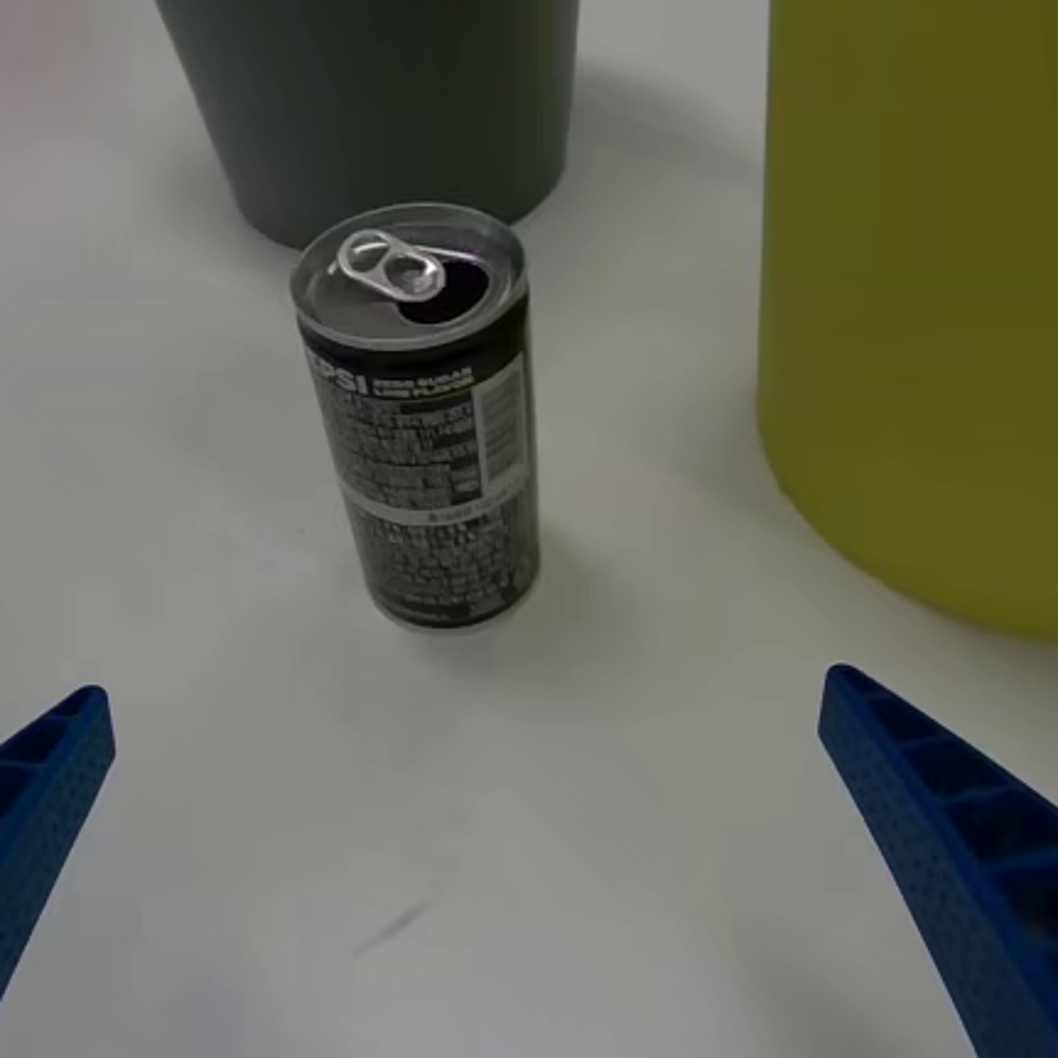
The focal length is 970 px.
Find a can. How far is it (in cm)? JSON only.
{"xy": [416, 352], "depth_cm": 19.7}
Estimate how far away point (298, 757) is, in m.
0.240
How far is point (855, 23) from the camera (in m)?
0.182
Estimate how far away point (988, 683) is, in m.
0.240
